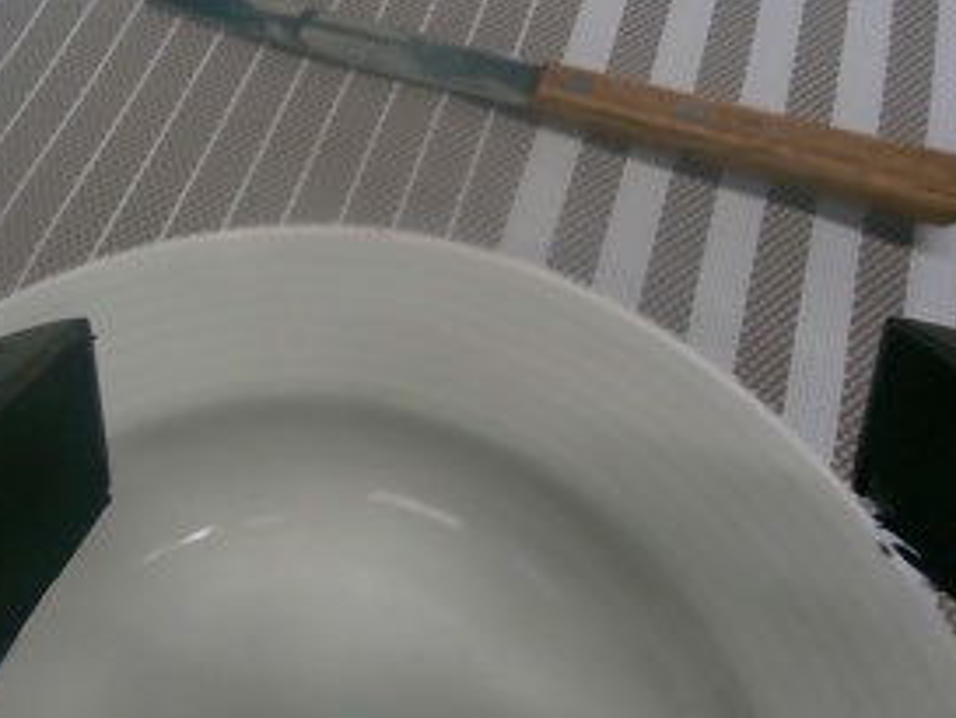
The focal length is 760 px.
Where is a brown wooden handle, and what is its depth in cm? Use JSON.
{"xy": [901, 180], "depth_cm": 16.3}
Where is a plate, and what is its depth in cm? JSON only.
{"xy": [467, 513], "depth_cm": 13.8}
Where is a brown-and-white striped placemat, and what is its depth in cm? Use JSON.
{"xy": [117, 131], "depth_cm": 19.2}
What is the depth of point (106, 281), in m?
0.136
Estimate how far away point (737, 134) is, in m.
0.171
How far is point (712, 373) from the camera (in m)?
0.127
